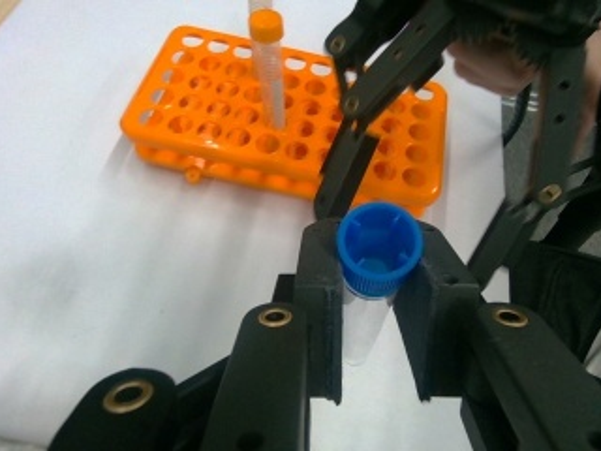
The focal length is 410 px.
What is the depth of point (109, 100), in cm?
36.5
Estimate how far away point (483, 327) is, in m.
0.07
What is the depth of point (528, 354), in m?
0.06
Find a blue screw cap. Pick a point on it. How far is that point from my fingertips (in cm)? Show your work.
Where the fingertips would meet: at (367, 249), depth ≈ 11.2 cm
Blue screw cap: at (378, 235), depth ≈ 10.1 cm
Forward = object depth - fingertip depth = 10.1 - 11.2 = -1.1 cm
Right of the fingertips ≈ 0.2 cm
Down from the fingertips ≈ -0.4 cm
Distance = √(forward² + right² + down²) = √((-1.1)² + 0.2² + (-0.4)²) = 1.2 cm
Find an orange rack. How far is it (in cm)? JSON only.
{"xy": [200, 132], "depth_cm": 30.8}
